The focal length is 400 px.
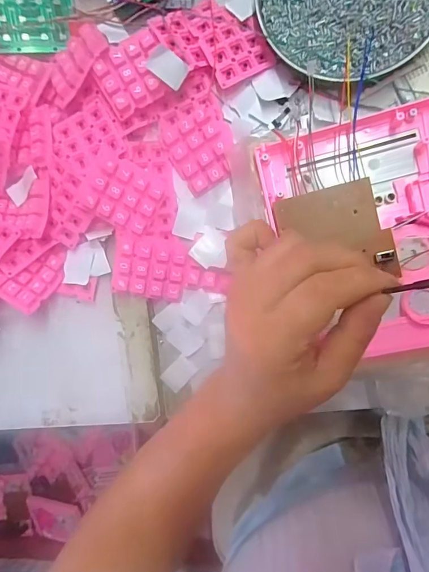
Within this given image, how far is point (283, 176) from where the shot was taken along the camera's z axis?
0.969ft

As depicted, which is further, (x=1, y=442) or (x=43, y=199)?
(x=1, y=442)

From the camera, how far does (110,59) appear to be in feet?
1.024

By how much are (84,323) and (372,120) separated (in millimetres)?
279

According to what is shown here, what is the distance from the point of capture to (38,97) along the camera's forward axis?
326 millimetres

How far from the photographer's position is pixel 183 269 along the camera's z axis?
0.332m

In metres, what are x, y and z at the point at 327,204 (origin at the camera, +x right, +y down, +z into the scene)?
(0.080, -0.058, 0.281)

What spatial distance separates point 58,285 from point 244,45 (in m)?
0.245

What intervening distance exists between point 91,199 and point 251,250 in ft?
0.464

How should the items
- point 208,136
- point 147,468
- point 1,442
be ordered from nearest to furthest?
point 147,468, point 208,136, point 1,442

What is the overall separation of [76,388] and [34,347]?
0.052m

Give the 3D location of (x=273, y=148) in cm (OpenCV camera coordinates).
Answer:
(4.4, -10.2, 29.5)

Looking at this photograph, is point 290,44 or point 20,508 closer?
point 290,44

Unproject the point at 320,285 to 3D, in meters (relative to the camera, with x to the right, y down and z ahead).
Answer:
(0.050, 0.000, 0.187)

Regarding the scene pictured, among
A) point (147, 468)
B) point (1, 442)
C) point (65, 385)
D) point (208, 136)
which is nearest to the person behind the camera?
point (147, 468)

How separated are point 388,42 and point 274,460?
36.9cm

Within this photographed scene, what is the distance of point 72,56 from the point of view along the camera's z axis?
318 mm

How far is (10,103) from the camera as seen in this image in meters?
0.306

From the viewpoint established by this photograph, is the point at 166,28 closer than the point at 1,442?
Yes

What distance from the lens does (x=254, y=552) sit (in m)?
0.243

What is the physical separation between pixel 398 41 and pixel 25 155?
29.5 centimetres

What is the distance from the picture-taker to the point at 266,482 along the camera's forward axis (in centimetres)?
38.6

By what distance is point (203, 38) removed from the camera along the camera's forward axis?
1.019 feet
